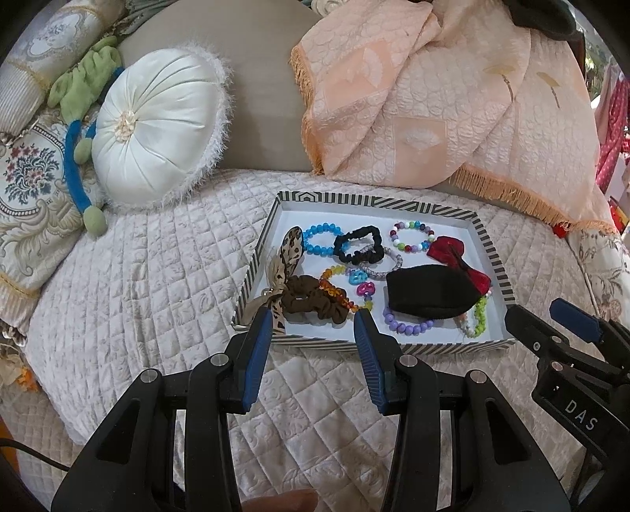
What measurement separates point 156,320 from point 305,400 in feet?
0.681

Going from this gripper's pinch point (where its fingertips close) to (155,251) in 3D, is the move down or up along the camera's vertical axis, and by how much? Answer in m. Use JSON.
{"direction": "up", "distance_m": 0.046}

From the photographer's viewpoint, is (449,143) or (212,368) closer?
(212,368)

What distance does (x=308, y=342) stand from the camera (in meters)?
0.219

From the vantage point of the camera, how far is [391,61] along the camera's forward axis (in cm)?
29.7

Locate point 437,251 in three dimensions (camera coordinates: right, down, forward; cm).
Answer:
(17.5, -1.0, 30.7)

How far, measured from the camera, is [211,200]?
42.1 centimetres

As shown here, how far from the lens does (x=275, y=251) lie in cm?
32.5

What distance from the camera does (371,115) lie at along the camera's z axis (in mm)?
354

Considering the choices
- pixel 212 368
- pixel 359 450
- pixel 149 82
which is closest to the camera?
pixel 212 368

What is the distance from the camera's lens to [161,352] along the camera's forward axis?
0.749ft

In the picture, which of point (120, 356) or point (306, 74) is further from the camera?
point (306, 74)

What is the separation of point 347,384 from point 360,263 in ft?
0.491

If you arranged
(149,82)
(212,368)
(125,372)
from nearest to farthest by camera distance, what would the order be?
(212,368)
(125,372)
(149,82)

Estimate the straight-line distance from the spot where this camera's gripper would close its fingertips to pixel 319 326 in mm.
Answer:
129

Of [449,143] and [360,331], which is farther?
[449,143]

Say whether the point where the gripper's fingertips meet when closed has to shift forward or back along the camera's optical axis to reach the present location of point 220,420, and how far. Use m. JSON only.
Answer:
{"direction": "back", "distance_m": 0.078}

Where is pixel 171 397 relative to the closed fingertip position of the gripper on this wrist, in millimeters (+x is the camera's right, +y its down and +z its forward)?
(-47, 12, -68)

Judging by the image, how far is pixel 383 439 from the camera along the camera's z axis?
0.170 m

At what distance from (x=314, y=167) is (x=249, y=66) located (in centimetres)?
26.8

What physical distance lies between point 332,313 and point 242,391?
7.29 inches

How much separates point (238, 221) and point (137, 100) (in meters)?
0.350

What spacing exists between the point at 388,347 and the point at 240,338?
59mm

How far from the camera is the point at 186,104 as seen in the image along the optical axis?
12.88 inches

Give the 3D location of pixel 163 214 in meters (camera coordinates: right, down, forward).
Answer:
(-0.284, -0.085, 0.401)

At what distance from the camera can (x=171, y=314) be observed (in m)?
0.264

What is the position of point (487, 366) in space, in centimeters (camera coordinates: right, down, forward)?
(20.3, 12.4, 20.6)
